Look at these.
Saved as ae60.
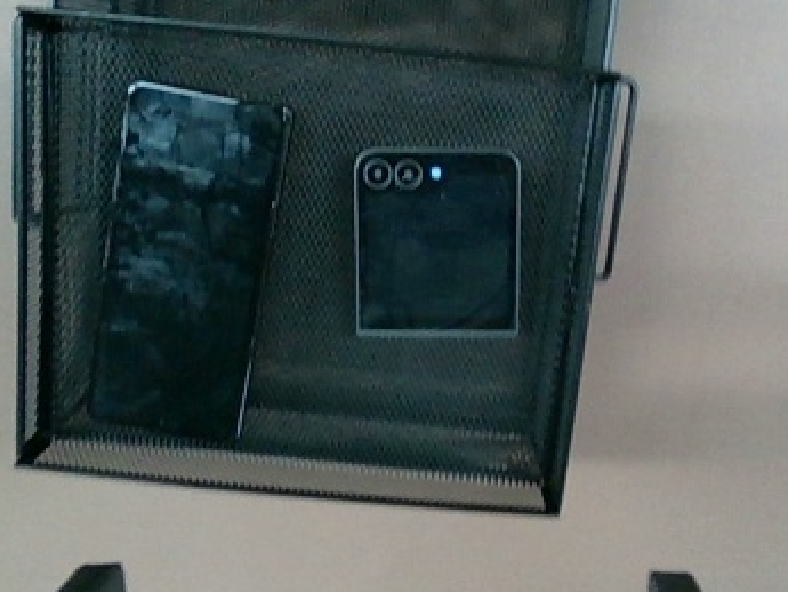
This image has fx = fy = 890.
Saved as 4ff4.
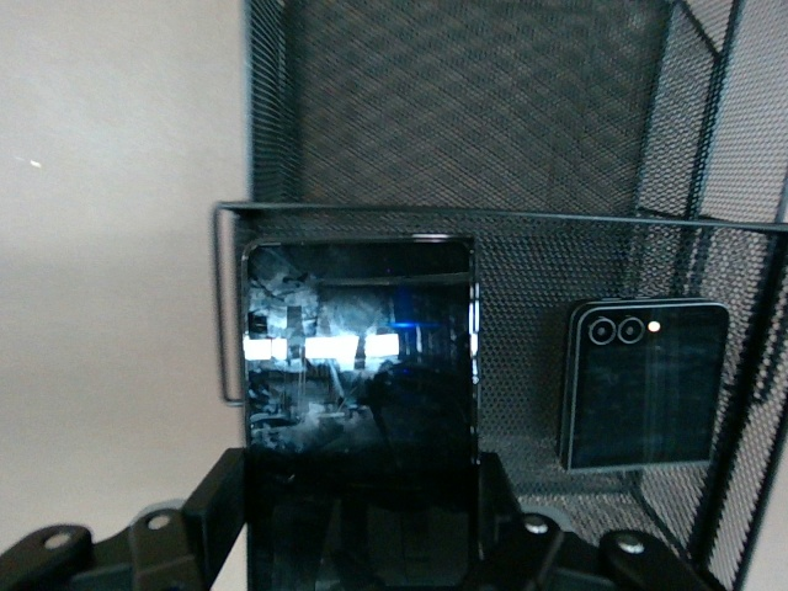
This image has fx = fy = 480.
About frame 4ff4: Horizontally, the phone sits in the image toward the right.
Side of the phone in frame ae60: left.
